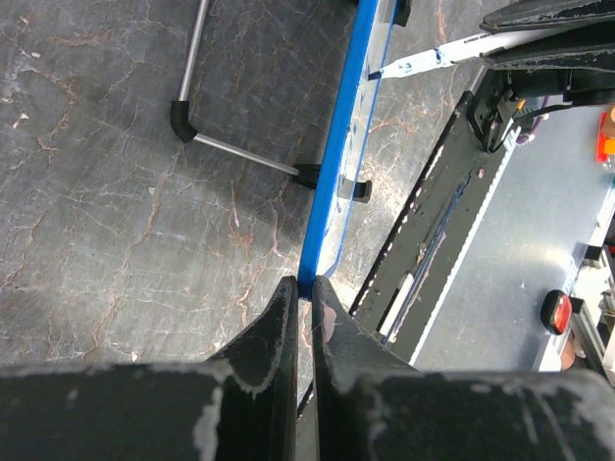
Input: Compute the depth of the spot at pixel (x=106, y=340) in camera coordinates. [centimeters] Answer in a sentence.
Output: It's 25.5 centimetres away.
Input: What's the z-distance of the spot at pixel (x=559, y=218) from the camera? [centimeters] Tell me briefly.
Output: 69.0 centimetres from the camera.
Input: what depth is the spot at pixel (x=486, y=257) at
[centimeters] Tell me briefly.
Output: 54.4 centimetres, roughly.
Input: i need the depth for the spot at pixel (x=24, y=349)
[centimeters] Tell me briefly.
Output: 22.8 centimetres, roughly.
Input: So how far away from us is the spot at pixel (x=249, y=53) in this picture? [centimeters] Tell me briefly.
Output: About 28.8 centimetres.
